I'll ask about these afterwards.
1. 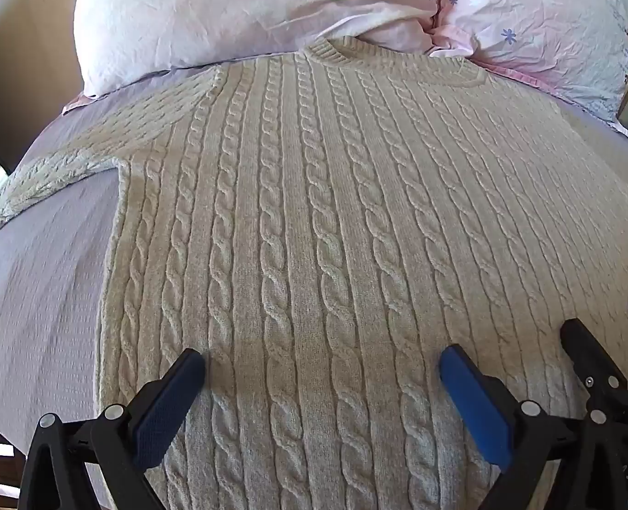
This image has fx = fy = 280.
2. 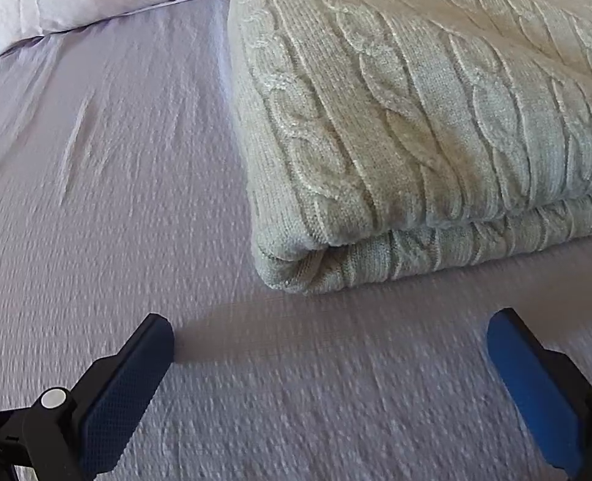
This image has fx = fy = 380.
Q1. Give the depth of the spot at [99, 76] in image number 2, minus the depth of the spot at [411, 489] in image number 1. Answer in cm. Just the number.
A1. 13.3

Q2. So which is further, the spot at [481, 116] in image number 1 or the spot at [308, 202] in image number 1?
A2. spot at [481, 116] in image number 1

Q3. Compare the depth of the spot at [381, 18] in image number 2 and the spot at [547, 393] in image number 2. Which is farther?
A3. spot at [381, 18] in image number 2

